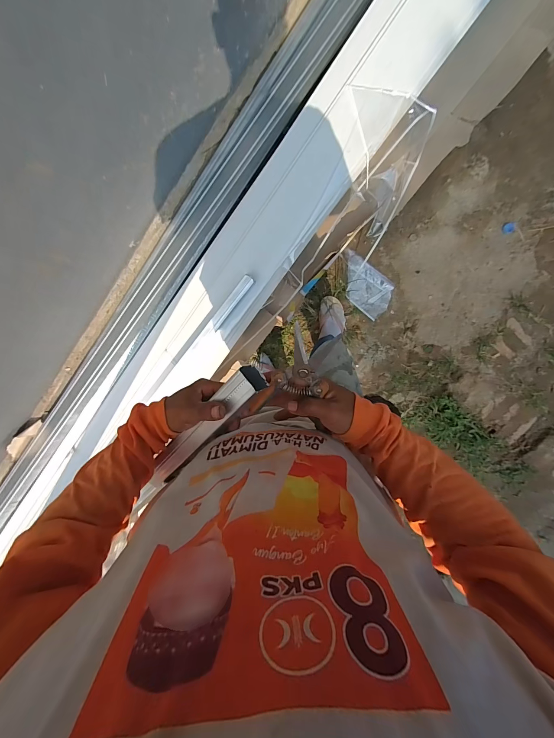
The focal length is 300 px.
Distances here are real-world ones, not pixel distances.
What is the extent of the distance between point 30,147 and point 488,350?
1.42 meters

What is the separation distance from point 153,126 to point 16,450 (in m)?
1.09

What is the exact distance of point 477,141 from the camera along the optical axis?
1.05 meters

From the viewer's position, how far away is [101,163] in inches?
22.73

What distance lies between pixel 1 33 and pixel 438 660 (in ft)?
2.45

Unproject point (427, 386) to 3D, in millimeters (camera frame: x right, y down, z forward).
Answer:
(617, 68, 1224)

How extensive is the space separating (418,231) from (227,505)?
1214 millimetres

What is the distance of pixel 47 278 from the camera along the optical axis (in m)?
0.66

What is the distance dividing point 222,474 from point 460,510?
250 mm

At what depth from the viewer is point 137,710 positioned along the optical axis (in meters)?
0.15

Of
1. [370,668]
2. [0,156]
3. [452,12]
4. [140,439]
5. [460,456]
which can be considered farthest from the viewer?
[460,456]

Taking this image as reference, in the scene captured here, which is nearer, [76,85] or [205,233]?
[76,85]

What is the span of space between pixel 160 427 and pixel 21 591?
0.18 metres

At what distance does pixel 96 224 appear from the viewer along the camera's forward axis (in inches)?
26.59

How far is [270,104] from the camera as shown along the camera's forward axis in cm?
81.1

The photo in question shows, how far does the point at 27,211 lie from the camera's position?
1.673 feet

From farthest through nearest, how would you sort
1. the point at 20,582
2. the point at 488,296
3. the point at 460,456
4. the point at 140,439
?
the point at 460,456
the point at 488,296
the point at 140,439
the point at 20,582

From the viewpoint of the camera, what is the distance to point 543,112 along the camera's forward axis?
102.5cm

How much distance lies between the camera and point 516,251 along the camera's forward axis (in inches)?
43.23

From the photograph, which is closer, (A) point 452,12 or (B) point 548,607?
(B) point 548,607

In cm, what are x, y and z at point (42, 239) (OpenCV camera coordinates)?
(-45.9, -25.6, 56.6)

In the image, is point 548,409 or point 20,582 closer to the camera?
point 20,582

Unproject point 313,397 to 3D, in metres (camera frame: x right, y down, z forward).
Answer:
(0.044, 0.034, 0.359)
